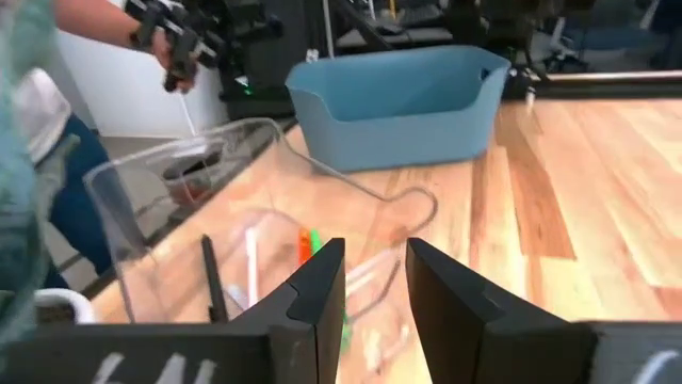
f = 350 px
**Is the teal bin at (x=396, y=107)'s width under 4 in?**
No.

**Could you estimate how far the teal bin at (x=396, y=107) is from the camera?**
56.9 cm.

